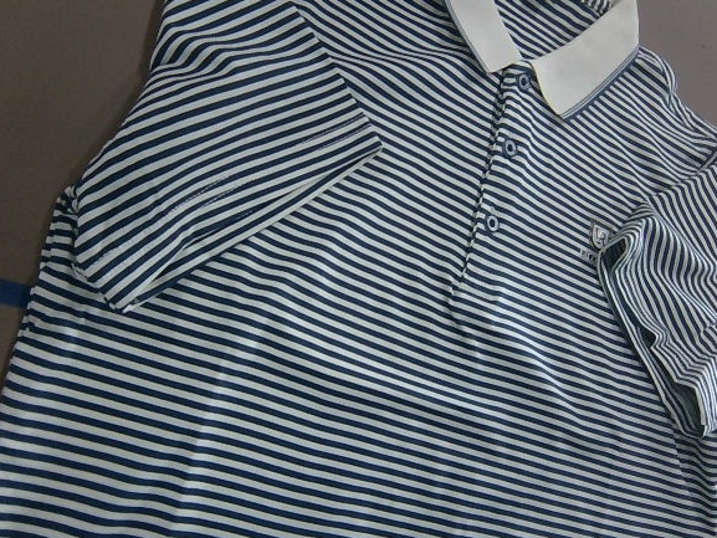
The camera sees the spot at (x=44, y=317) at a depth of 24.3 cm.
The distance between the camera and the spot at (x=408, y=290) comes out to 32.3 cm.
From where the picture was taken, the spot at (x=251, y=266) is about 28.4 cm away.
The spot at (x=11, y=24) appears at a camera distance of 24.9 cm.
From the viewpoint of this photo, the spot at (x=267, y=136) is 28.9 cm away.
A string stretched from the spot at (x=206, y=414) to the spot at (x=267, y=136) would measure 13.8 cm.
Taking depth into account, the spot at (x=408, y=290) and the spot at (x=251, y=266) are 9.0 cm apart.
